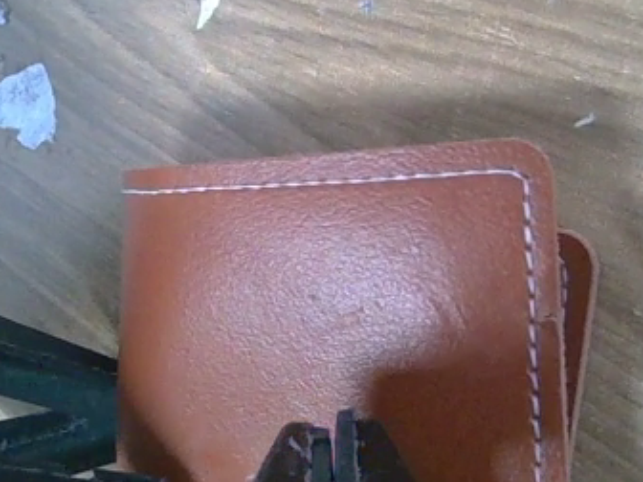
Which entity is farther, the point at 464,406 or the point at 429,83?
the point at 429,83

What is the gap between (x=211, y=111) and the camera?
0.446 feet

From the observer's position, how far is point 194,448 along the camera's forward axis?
11.4cm

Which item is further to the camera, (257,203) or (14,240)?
(14,240)

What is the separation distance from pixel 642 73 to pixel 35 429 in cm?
11.9

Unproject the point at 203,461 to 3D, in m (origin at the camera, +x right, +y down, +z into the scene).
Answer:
(-0.018, 0.033, 0.114)

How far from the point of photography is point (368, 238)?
0.322 feet

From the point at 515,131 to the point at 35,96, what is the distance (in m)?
0.11

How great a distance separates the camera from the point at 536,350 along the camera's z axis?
0.09m

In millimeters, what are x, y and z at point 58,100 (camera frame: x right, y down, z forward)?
(-56, -30, 158)

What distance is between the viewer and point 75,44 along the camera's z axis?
0.507 ft

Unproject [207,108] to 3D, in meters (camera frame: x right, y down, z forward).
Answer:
(-0.021, -0.024, 0.136)

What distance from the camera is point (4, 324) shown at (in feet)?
0.43

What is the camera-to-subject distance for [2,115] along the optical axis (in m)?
0.17

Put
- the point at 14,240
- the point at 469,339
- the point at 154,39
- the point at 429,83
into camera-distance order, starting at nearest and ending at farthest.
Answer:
1. the point at 469,339
2. the point at 429,83
3. the point at 154,39
4. the point at 14,240

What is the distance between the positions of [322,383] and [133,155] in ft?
0.22

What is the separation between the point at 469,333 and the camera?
0.302ft

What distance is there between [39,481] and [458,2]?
0.09 metres

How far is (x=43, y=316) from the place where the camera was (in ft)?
0.54

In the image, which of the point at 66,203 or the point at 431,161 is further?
the point at 66,203

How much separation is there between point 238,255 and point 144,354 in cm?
2.5

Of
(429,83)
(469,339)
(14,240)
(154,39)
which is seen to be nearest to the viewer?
(469,339)
